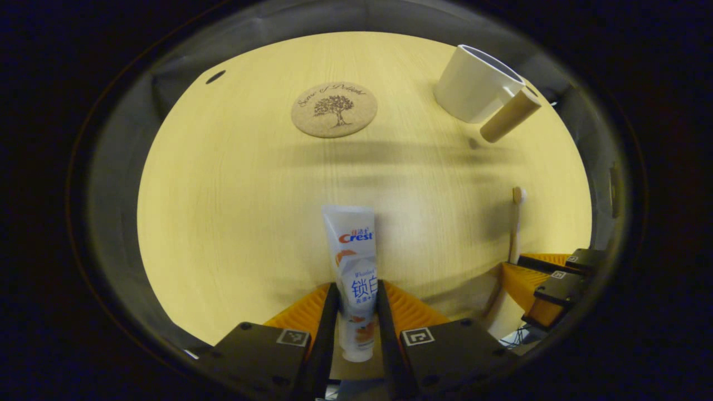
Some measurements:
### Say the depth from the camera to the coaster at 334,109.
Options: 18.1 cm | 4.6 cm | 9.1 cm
18.1 cm

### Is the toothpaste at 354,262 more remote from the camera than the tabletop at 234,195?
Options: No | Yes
No

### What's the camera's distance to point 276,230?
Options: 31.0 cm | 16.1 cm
16.1 cm

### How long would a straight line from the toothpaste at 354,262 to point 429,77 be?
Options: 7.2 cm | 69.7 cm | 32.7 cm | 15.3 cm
32.7 cm

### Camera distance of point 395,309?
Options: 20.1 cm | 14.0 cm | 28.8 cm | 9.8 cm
9.8 cm

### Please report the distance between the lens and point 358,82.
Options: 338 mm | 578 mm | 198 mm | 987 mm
198 mm

